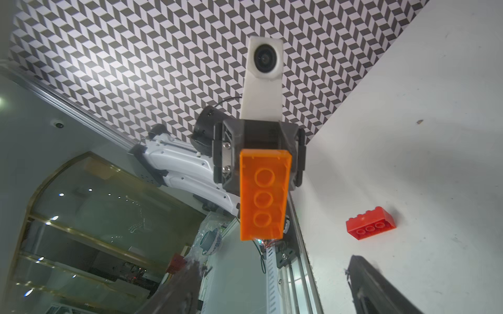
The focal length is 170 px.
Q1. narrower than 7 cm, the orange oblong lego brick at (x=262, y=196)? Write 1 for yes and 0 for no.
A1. 1

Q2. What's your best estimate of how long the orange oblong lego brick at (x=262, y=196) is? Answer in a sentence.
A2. It's about 6.2 cm long.

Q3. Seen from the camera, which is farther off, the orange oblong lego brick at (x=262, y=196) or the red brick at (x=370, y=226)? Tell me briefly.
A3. Looks like the red brick.

